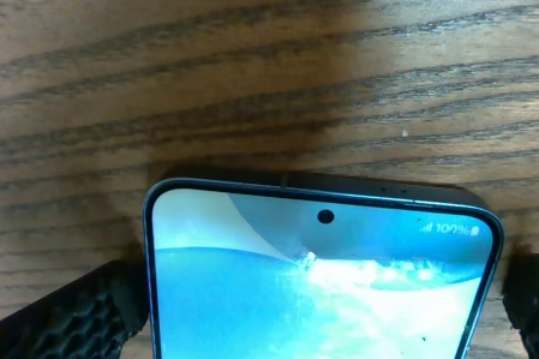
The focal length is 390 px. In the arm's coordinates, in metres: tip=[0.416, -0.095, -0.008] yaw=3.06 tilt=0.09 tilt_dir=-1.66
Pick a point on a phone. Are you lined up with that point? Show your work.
Phone: at (313, 267)
Going straight down, the gripper lands at: (309, 282)
Gap right in the image ≈ 0.001 m
Gap up in the image ≈ 0.009 m
Image right, in the arm's axes = (cos(yaw), sin(yaw)) = (cos(3.06), sin(3.06)) = (-0.997, 0.082)
Image up, in the arm's axes = (-sin(yaw), cos(yaw)) = (-0.082, -0.997)
Move = gap right * image right + gap up * image up = 0.001 * (-0.997, 0.082) + 0.009 * (-0.082, -0.997) = (-0.002, -0.009) m
Target = tip + move = (0.416, -0.095) + (-0.002, -0.009) = (0.414, -0.104) m
Length of the move = sqrt((-0.002)^2 + (-0.009)^2) = 0.009 m
Lined up (within 0.02 m)? 0.009 < 0.02, so yes
